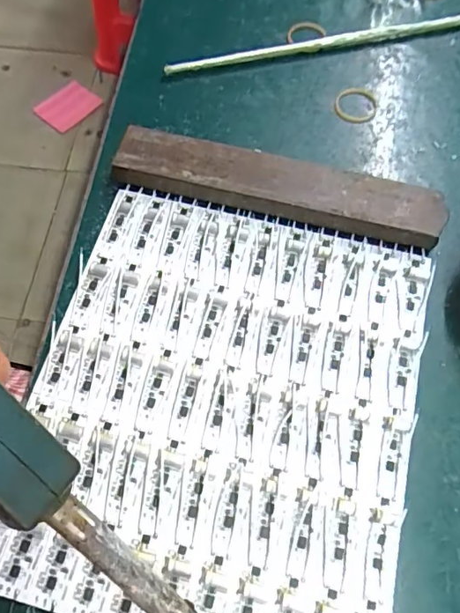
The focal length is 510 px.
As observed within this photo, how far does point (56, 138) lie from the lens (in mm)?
1248

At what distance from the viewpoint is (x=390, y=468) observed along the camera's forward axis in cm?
25.3

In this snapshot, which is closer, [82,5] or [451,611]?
[451,611]

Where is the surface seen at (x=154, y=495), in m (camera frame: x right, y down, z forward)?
(-0.037, 0.094, 0.246)

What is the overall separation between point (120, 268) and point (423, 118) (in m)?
0.227

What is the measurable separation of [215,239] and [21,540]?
192mm

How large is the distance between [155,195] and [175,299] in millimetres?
75

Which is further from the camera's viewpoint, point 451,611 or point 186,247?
point 186,247

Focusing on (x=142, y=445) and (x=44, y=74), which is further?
(x=44, y=74)

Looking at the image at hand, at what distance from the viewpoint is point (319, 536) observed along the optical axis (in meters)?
0.239

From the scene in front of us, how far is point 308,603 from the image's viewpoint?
0.226m

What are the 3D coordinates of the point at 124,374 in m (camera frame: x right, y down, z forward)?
(-0.057, 0.037, 0.271)

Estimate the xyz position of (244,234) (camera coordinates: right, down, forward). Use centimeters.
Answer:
(0.9, -4.3, 30.9)

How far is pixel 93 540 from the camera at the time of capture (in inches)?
6.87

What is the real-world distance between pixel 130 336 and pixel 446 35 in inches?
12.33

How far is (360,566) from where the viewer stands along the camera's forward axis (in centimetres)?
23.4

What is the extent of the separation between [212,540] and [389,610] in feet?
0.282

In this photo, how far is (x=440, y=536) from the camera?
9.49 inches

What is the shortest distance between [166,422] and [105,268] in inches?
3.91

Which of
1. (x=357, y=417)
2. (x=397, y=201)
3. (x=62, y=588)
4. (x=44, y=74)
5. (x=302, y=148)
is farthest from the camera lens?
(x=44, y=74)

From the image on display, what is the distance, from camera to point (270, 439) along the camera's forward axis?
0.849 ft

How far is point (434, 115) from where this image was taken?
0.350m

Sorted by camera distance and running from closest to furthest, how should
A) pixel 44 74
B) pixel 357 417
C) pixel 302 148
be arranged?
pixel 357 417, pixel 302 148, pixel 44 74
